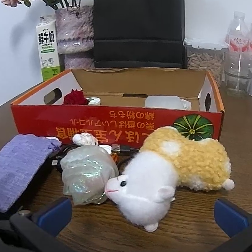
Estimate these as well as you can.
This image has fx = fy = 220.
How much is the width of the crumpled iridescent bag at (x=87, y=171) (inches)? 2.4 in
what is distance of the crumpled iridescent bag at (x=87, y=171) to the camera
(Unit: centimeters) 20.9 cm
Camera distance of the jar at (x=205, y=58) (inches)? 21.0 in
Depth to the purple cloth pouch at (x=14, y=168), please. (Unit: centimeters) 23.9 cm
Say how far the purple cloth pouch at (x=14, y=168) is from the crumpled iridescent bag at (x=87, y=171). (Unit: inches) 4.4 in
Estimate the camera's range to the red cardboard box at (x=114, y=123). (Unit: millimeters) 296 mm
